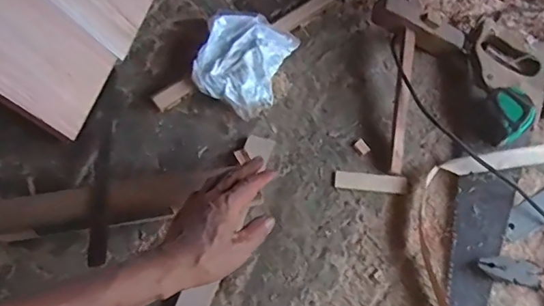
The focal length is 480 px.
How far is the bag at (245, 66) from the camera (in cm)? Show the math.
Edge pixels: (262, 15), (223, 101)
Real span ≈ 14.0 cm
Span in pixels = √((262 - 223)² + (101 - 15)²) = 94 px
Depth = focal length · real span / span in pixels = 480 · 14.0 / 94 = 71.5 cm
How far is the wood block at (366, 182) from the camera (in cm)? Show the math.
Edge pixels: (334, 179), (407, 185)
Real span ≈ 9.9 cm
Span in pixels = √((407 - 334)² + (185 - 179)²) = 73 px
Depth = focal length · real span / span in pixels = 480 · 9.9 / 73 = 65.1 cm
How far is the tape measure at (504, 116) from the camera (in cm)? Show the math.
Edge pixels: (477, 132), (531, 100)
Real span ≈ 8.8 cm
Span in pixels = √((531 - 477)² + (132 - 100)²) = 63 px
Depth = focal length · real span / span in pixels = 480 · 8.8 / 63 = 67.0 cm
